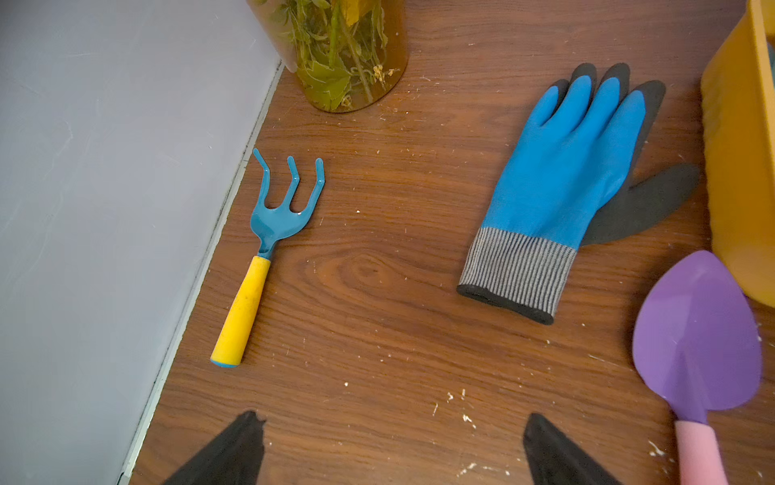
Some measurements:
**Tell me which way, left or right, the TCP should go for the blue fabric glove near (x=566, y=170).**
right

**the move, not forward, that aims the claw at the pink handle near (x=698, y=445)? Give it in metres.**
right: 0.197, down: 0.085

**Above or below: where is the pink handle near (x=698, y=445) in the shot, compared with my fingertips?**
below

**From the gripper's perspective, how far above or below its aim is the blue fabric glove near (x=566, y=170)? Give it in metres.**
up: 0.048

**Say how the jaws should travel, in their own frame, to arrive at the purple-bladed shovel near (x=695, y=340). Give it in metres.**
right: 0.220, down: 0.045, forward: 0.087

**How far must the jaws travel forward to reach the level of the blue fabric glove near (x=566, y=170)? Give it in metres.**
0.184

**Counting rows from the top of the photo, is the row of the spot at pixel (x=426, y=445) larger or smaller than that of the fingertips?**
larger

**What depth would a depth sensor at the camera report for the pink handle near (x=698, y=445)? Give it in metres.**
0.171

